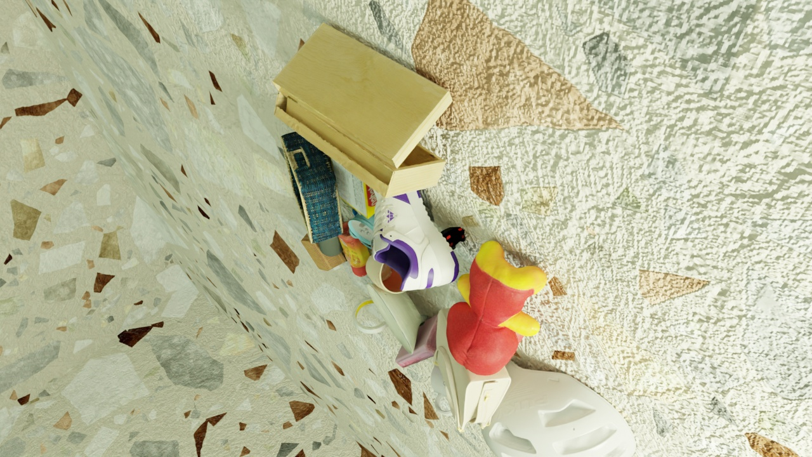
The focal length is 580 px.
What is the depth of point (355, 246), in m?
1.259
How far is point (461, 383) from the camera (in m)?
1.026
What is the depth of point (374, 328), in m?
1.391
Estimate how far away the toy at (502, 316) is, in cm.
91.3
